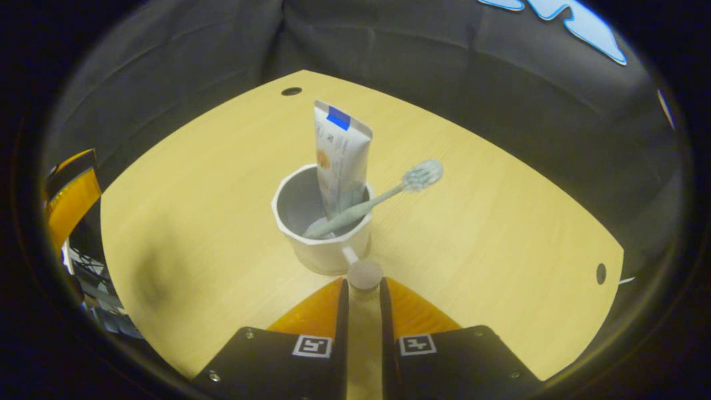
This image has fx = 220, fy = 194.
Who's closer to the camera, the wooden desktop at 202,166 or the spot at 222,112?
The wooden desktop at 202,166
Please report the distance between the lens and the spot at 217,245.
0.244 m
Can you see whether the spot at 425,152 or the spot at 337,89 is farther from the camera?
The spot at 337,89
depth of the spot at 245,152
0.334 m
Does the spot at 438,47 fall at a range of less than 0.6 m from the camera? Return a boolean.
True
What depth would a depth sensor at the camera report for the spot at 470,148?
0.347 m
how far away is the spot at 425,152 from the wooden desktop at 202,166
0.399 m
